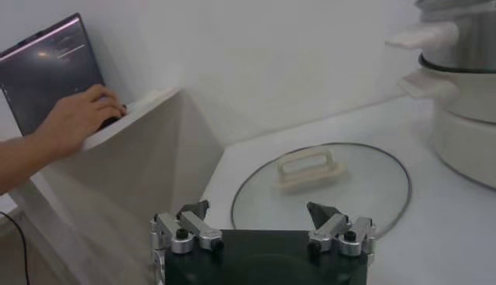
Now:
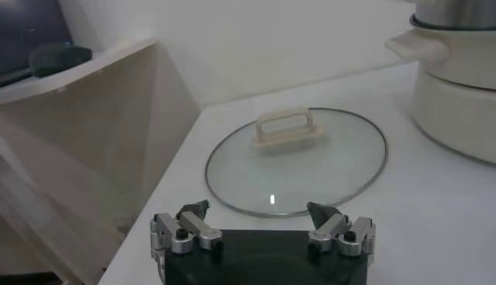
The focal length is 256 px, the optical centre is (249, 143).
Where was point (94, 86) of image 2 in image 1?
[126, 132]
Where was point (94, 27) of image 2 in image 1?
[127, 81]
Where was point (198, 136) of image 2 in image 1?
[223, 176]
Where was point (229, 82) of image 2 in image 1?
[250, 121]
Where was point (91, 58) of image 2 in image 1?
[125, 114]
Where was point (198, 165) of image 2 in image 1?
[225, 206]
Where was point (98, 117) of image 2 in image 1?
[129, 160]
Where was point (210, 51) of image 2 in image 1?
[230, 94]
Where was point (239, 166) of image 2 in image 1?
[263, 207]
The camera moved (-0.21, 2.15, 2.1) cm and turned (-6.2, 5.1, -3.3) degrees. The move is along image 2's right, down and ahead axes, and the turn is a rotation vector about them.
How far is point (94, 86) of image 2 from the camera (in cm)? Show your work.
In image 1: (126, 132)
Lens distortion: small
Corrected for the turn = (126, 132) rotated by (6.2, -5.1, 3.3) degrees = (97, 95)
Shift in y = 95 - 86 = 9 px, too small to triangulate
Depth ≈ 69.5 cm
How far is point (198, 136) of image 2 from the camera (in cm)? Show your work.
In image 1: (223, 176)
Lens distortion: small
Corrected for the turn = (223, 176) rotated by (6.2, -5.1, 3.3) degrees = (199, 146)
Shift in y = 146 - 136 = 10 px
Pixels from centre = 146 - 143 = 3 px
Depth = (focal length × move down - pixels from centre × move ahead) / shift = (256 × 2.15 - 3 × 2.1) / 10 = (550.4 - 6.3) / 10 = 544.1 / 10 = 54.4 cm
